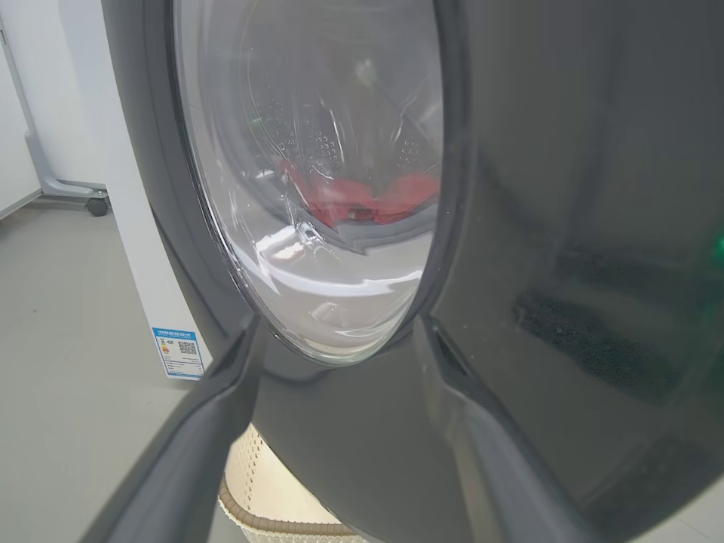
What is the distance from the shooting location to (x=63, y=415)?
528mm

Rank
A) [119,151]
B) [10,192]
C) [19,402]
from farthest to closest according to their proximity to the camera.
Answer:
[10,192], [19,402], [119,151]

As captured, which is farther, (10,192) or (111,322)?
(10,192)

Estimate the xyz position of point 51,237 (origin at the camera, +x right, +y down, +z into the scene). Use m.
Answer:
(-0.841, -0.095, 0.948)

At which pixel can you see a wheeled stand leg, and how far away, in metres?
(83, 192), 1.054 metres

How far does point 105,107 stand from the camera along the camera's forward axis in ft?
1.161

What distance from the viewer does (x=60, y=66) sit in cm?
87.8

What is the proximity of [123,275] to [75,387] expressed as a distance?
33.2 cm

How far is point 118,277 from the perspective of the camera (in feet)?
2.726

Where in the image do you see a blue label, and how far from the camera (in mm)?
(177, 351), 540 mm

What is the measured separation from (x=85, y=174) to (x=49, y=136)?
12.7 centimetres

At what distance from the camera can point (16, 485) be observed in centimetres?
43.1

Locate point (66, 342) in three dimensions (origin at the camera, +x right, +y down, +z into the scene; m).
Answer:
(-0.555, 0.132, 0.651)

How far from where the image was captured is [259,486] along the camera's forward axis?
0.462 meters

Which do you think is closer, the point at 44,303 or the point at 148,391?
the point at 148,391

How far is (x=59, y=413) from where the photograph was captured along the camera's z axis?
20.76 inches

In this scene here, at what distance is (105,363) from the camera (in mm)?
620

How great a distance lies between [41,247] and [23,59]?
47.2 centimetres

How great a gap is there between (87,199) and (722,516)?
61.95 inches
